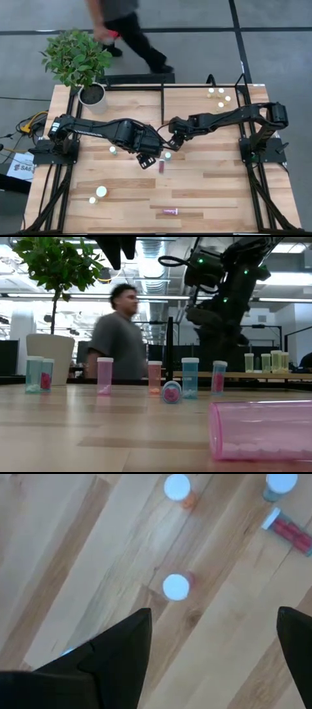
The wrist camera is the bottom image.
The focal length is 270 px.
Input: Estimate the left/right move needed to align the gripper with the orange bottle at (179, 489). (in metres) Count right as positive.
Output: -0.021
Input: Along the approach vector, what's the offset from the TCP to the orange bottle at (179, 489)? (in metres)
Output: 0.171
